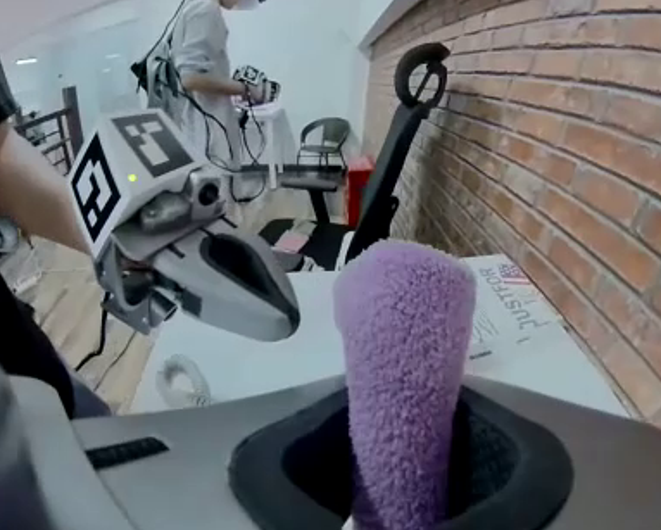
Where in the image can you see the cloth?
(399,389)

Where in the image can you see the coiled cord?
(178, 382)

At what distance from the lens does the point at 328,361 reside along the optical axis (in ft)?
1.048

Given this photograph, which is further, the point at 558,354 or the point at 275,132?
the point at 275,132

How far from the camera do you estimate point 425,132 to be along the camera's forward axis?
2.903ft

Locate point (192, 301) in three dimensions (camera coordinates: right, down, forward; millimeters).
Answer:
(-91, 24, 173)

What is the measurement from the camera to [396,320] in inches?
2.68

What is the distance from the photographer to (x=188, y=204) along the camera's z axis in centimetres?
19.1

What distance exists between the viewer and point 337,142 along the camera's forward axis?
279.2cm

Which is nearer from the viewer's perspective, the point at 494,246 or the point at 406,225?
the point at 494,246

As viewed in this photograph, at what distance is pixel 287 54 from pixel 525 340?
3.150 meters

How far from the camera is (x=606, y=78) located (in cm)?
17.3

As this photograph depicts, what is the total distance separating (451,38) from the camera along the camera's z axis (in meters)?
0.604

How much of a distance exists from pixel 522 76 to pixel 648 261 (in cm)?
42.5

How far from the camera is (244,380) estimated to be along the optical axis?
30.3cm

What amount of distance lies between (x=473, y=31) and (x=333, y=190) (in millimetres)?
805

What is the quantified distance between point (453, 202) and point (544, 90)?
0.419 m

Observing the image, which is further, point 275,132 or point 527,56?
point 275,132

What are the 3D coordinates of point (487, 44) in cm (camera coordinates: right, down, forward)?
(35.0, -55.0, 43.0)
